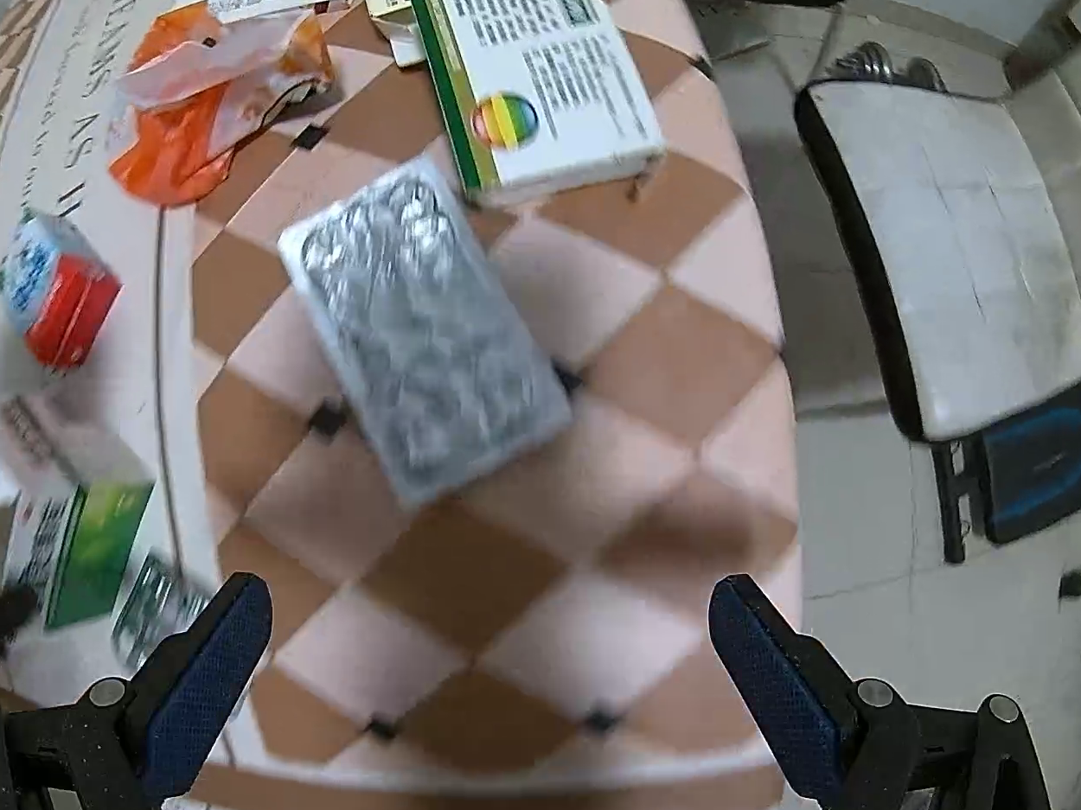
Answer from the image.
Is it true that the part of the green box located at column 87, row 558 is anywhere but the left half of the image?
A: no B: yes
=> A
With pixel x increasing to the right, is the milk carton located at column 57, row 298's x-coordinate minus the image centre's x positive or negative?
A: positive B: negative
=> B
